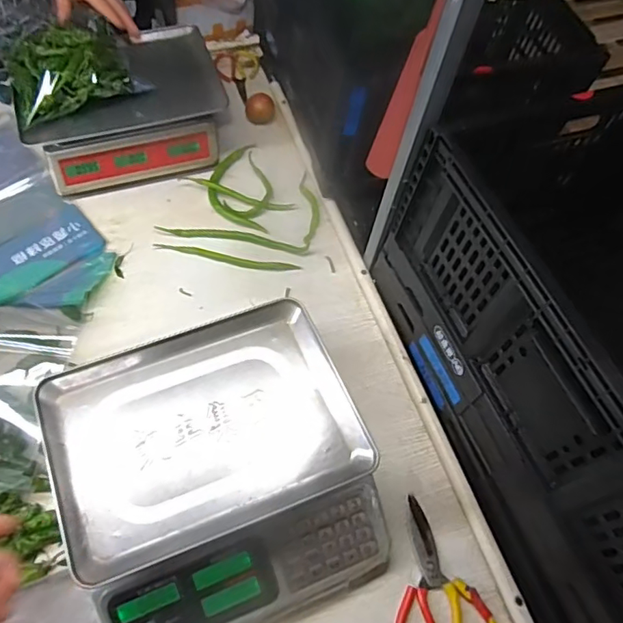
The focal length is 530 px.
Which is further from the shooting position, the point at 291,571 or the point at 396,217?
the point at 396,217

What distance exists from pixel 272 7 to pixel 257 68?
119 millimetres

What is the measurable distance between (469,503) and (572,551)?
0.132 m

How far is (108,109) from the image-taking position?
85.8cm

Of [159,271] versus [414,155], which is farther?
[159,271]

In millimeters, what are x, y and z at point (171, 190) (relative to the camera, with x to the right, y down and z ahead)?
(-253, -216, 937)

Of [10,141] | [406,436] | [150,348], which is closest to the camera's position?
[150,348]

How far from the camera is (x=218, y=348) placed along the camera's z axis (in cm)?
65.0

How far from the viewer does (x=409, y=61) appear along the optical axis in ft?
2.071

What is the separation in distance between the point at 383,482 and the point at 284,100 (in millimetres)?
760

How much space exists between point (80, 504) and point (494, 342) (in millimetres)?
492

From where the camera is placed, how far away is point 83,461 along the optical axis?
1.836 feet

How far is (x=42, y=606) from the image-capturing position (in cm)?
59.0

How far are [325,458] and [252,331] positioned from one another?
17.9 centimetres

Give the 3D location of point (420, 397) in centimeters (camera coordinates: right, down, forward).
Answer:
(14.8, 12.2, 77.0)

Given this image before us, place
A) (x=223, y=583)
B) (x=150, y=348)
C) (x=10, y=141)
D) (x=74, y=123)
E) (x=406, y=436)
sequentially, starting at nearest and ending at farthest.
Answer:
(x=223, y=583)
(x=150, y=348)
(x=406, y=436)
(x=74, y=123)
(x=10, y=141)

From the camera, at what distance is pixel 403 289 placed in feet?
2.590

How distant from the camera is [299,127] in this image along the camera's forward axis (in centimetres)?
102.7

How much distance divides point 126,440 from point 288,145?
662 millimetres

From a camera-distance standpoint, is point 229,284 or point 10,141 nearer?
point 229,284

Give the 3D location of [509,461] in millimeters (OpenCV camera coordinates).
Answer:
(228, 178, 656)

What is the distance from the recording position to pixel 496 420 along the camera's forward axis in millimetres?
662

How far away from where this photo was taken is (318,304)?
840 millimetres
